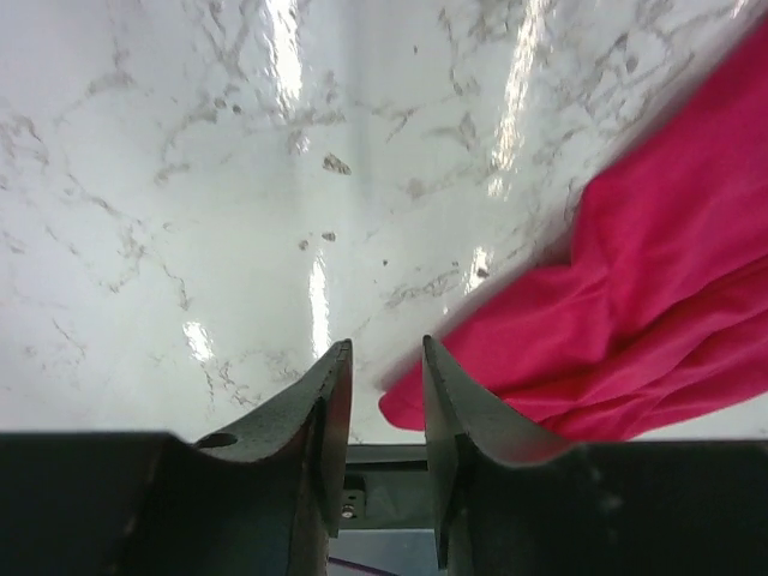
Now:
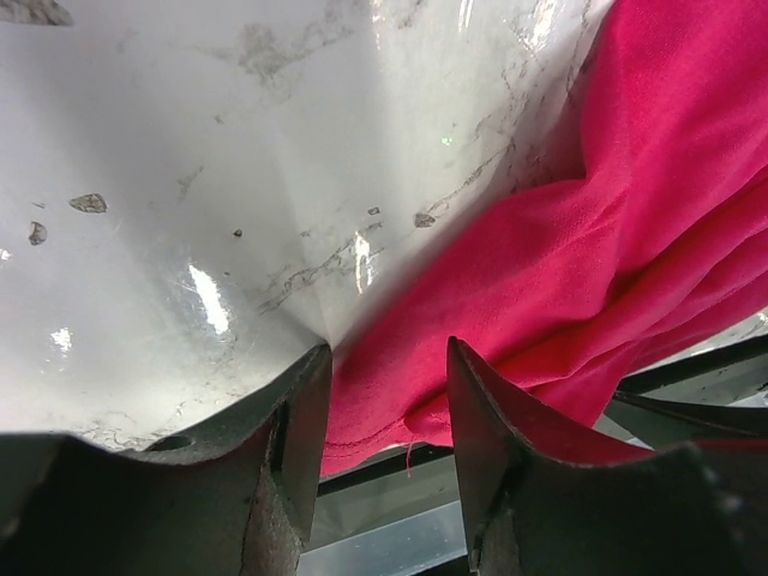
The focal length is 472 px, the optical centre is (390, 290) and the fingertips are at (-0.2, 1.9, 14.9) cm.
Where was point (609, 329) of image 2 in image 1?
[610, 374]
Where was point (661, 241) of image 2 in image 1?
[641, 317]
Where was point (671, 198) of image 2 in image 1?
[641, 288]
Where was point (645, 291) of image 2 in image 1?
[632, 350]
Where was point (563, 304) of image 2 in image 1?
[575, 347]
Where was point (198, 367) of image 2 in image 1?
[344, 332]
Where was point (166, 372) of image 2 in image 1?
[327, 327]
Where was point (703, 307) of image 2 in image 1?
[695, 378]
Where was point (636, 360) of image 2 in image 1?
[646, 417]
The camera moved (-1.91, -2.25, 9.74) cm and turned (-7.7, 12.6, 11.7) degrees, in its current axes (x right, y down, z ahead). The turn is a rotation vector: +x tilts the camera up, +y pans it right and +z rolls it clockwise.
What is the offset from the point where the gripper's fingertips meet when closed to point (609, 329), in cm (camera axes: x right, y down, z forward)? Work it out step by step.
In image 1: (610, 374)
Lens distortion: small
With the camera's turn undone = (610, 374) rotated by (7.7, -12.6, -11.7) degrees = (498, 274)
Parallax in x = 498 - 609 = -111 px
Pixels from centre = 498 - 390 = 108 px
Depth = (focal length · move right - pixels from centre · move ahead) / parallax = (472 · (-1.91) - 108 · 9.74) / (-111) = (-901.52 - 1051.92) / (-111) = -1953.44 / (-111) = 17.6 cm
Right of the camera = (x - centre x) · depth / focal length = (609 - 390) · 17.6 / 472 = 8.2 cm
Down from the camera = (y - centre y) · depth / focal length = (329 - 290) · 17.6 / 472 = 1.5 cm
From the fingertips = (right, down, depth) - fingertips = (8.2, 1.5, 17.6) - (-0.2, 1.9, 14.9) = (8.4, -0.4, 2.7) cm
Is that point where the fingertips would close? no
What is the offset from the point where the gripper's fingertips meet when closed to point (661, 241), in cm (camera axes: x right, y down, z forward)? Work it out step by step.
In image 1: (641, 317)
Lens distortion: small
With the camera's turn undone = (641, 317) rotated by (7.7, -12.6, -11.7) degrees = (516, 217)
Parallax in x = 516 - 661 = -145 px
Pixels from centre = 516 - 390 = 126 px
Depth = (focal length · move right - pixels from centre · move ahead) / parallax = (472 · (-1.91) - 126 · 9.74) / (-145) = (-901.52 - 1227.24) / (-145) = -2128.76 / (-145) = 14.7 cm
Right of the camera = (x - centre x) · depth / focal length = (661 - 390) · 14.7 / 472 = 8.4 cm
Down from the camera = (y - centre y) · depth / focal length = (241 - 290) · 14.7 / 472 = -1.5 cm
From the fingertips = (right, down, depth) - fingertips = (8.4, -1.5, 14.7) - (-0.2, 1.9, 14.9) = (8.6, -3.4, -0.2) cm
Is that point where the fingertips would close? no
